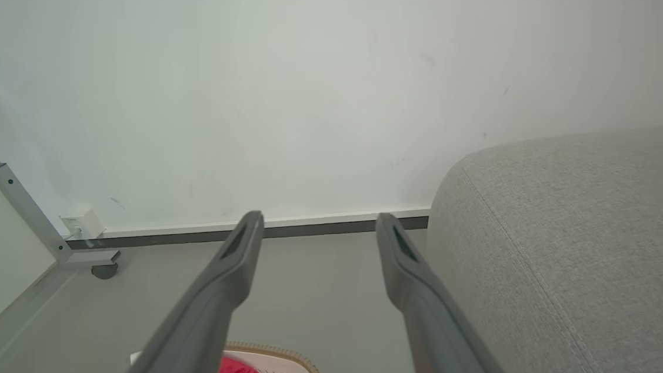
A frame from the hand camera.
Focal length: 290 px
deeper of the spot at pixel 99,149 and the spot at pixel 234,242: the spot at pixel 99,149
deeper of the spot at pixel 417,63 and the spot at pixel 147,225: the spot at pixel 147,225
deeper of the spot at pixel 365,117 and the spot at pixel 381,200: the spot at pixel 381,200
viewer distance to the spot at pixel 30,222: 27.7 inches
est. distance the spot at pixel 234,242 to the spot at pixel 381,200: 27.2 inches
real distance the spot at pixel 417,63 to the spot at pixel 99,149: 32.7 inches
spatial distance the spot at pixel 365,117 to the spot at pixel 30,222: 36.1 inches
